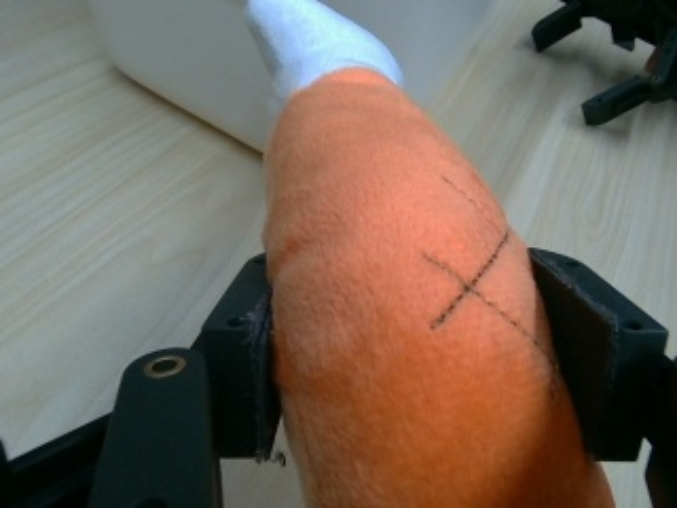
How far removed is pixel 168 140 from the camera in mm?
246

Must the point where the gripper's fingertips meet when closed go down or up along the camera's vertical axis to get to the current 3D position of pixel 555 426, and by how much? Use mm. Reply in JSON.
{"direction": "down", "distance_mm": 20}

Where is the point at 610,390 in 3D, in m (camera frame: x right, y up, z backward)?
(0.041, -0.021, -0.067)

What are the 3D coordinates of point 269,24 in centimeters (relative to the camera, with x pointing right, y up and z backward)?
(-1.9, 6.4, -12.9)

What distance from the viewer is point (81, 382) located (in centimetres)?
17.1

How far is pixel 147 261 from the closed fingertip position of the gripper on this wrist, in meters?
0.14

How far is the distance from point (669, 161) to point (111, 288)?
37.8 cm

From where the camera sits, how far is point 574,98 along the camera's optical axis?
1.164 ft

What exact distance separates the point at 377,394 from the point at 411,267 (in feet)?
0.07

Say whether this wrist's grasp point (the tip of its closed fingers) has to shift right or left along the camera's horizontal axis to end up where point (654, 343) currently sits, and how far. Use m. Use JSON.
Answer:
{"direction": "right", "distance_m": 0.029}

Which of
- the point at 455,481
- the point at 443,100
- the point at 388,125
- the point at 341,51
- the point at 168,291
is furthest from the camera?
the point at 443,100

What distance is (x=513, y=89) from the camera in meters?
0.34

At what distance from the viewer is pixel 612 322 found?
66 mm

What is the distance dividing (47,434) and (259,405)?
0.13m

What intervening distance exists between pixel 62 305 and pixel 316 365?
155 mm

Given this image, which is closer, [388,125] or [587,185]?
[388,125]

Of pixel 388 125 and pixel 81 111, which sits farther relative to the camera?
pixel 81 111

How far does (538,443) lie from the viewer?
68mm

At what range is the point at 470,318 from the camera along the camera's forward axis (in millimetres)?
70

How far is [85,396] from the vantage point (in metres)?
0.17

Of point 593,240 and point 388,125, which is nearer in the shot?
point 388,125

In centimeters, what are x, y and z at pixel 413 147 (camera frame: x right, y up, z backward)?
(1.5, 2.1, -8.7)

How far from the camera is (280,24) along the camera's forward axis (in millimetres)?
127

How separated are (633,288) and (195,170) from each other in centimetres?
24.7

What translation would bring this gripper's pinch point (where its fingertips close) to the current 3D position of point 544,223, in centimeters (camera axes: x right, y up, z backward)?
(10.5, 2.6, -15.3)

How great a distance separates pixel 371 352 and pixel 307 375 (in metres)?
0.01

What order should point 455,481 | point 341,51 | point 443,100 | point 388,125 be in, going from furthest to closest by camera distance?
point 443,100
point 341,51
point 388,125
point 455,481
